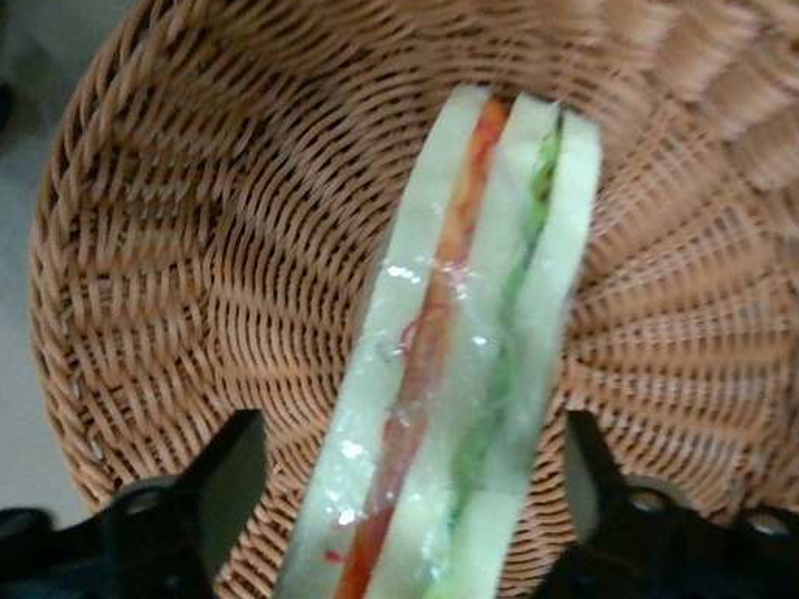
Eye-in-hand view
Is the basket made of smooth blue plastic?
No, the basket is brown and woven like wicker.

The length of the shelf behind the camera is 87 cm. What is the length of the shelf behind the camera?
The shelf behind the camera is 87 cm long.

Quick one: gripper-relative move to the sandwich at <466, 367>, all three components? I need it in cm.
right: 1.3, then up: 2.5, then back: 2.0

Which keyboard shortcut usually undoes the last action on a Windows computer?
Ctrl+Z

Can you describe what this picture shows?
A robot gripper's two dark jaws are positioned over a woven wicker basket holding a plastic-wrapped sandwich with a reddish-orange filling and a green filling.

